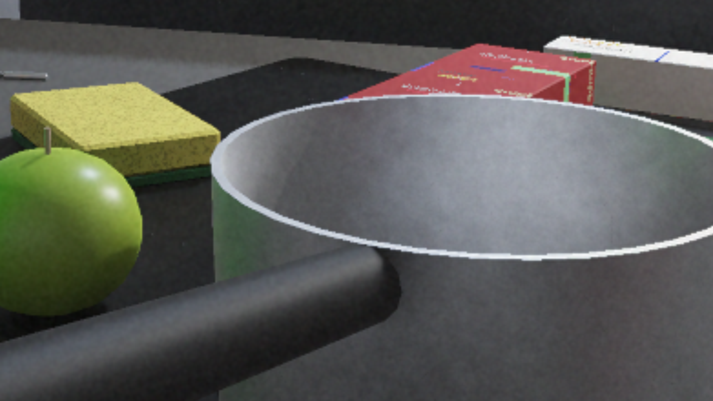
Need depth of the sponge at <119, 130> from the camera. The distance from the camera to the sponge at <119, 130> is 69.0 centimeters.
For my depth test, please say which of the box at <702, 86> and point <624, 186> is the farther object. In terms of distance to the camera, between the box at <702, 86> and point <624, 186> the larger belongs to the box at <702, 86>.
Checking: how far is point <245, 223> from my camera right now? The depth of point <245, 223> is 37.1 centimeters.
Let me know the depth of point <520, 112>. The camera is separated from point <520, 112> by 49.0 centimeters.
